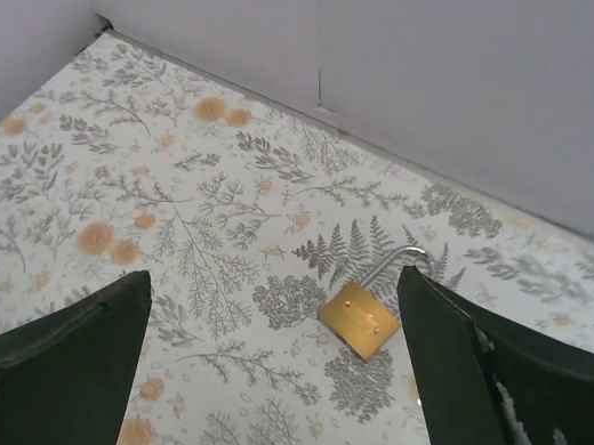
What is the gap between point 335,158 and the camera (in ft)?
1.60

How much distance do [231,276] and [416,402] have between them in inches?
7.71

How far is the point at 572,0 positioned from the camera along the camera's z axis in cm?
28.8

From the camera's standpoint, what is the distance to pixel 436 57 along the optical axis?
1.237 feet

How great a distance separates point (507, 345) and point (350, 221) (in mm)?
362

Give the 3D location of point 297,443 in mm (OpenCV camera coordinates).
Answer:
(0, 175, 354)

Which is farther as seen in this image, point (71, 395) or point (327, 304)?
point (327, 304)

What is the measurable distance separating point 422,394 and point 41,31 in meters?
0.70

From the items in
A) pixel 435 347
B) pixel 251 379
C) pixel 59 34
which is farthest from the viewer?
pixel 59 34

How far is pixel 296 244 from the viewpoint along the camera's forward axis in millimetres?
440

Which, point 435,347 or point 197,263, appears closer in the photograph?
point 435,347

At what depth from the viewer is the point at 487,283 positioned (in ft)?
1.33

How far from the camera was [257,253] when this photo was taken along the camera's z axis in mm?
439

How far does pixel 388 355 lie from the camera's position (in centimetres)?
38.2

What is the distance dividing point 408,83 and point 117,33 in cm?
45.6

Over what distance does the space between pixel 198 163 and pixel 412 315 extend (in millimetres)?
404

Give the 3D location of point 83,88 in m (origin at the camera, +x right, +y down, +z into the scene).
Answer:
(-0.282, -0.178, 0.580)

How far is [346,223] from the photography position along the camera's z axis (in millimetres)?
447

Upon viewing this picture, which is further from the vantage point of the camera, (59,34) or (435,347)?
(59,34)

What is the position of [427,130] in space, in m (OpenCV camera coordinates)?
(0.129, -0.091, 0.449)

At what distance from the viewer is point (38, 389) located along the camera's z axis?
79mm

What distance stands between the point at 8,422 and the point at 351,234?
0.39m

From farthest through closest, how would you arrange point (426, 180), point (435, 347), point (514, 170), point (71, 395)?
point (426, 180), point (514, 170), point (435, 347), point (71, 395)
